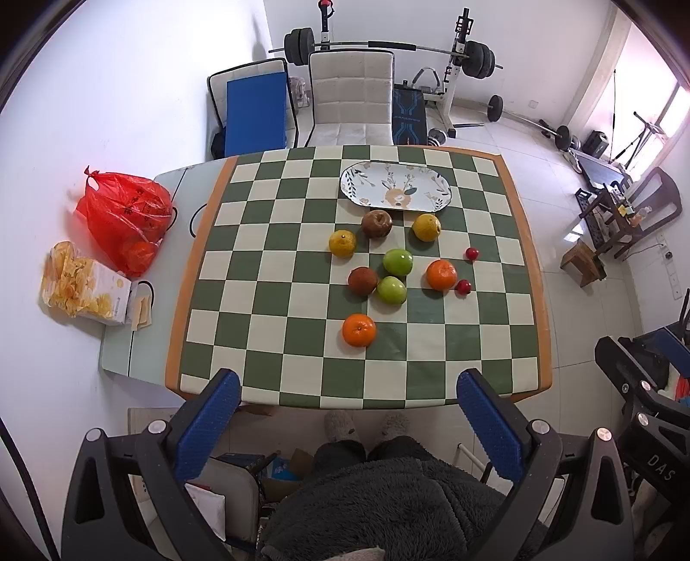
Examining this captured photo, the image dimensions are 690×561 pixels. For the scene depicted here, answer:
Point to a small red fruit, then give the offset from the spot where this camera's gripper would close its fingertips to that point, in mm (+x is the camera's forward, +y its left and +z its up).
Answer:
(462, 287), offset (390, -245, 47)

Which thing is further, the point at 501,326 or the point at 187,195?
the point at 187,195

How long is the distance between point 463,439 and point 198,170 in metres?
1.555

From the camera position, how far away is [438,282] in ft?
1.684

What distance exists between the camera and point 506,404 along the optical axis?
0.261ft

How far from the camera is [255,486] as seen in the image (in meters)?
0.669

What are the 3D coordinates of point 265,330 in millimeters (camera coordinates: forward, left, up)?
(522, 168, -77)

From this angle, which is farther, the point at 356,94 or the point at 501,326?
the point at 356,94

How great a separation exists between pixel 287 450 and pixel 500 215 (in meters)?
1.263

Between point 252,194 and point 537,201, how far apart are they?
1.958 metres

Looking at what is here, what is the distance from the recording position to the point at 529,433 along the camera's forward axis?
6.3cm

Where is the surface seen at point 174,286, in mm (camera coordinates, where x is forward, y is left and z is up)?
(568, 436, 18)

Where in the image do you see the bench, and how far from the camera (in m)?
[410, 118], 1.570 m

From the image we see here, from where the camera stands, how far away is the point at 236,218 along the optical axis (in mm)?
623

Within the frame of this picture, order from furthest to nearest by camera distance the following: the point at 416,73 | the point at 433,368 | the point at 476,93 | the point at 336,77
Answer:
1. the point at 476,93
2. the point at 416,73
3. the point at 336,77
4. the point at 433,368

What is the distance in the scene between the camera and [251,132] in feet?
3.317

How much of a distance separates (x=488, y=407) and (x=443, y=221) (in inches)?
23.27

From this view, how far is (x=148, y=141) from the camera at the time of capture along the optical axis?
2.108 ft

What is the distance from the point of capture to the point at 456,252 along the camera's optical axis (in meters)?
0.570
